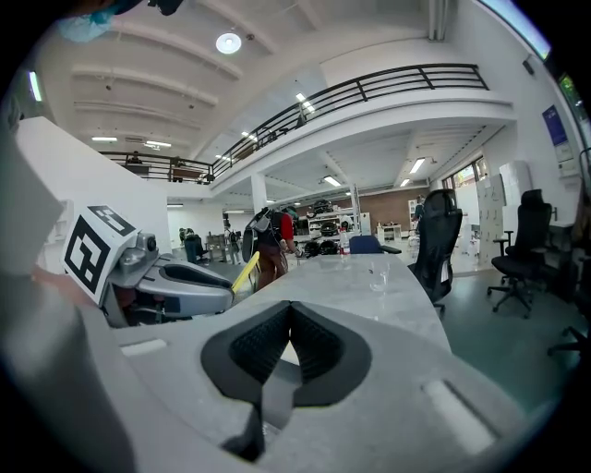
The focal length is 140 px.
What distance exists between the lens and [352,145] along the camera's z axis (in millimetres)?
2604

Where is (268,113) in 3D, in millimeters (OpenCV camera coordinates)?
(-764, -3764, 3525)

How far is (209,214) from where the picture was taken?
4.77 meters

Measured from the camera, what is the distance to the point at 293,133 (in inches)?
93.04

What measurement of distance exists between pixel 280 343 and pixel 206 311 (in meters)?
0.09

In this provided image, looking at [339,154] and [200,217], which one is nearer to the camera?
[339,154]

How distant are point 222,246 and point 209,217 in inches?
47.17

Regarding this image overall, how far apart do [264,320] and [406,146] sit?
4.12 meters

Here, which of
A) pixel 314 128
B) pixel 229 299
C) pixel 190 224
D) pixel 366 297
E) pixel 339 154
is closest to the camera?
pixel 229 299

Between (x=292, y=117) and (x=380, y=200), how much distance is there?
4.06 metres

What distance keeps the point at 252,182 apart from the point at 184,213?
3067mm

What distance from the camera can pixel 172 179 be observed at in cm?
363.3

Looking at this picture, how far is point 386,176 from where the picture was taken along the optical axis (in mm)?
4196

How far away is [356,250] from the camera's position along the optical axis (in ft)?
4.35

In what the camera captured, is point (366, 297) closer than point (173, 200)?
Yes

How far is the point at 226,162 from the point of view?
429.4 centimetres

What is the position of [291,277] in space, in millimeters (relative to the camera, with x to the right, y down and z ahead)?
(-8, 257, 778)

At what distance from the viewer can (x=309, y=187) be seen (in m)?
5.31

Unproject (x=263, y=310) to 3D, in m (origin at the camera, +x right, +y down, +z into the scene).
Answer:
(-0.019, 0.052, 0.085)

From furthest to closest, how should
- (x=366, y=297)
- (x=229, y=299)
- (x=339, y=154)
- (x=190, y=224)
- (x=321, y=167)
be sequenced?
(x=190, y=224)
(x=321, y=167)
(x=339, y=154)
(x=366, y=297)
(x=229, y=299)

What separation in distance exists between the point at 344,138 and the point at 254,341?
8.931 ft

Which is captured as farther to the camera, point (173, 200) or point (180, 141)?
point (180, 141)

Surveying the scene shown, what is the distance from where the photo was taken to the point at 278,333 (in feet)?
0.27
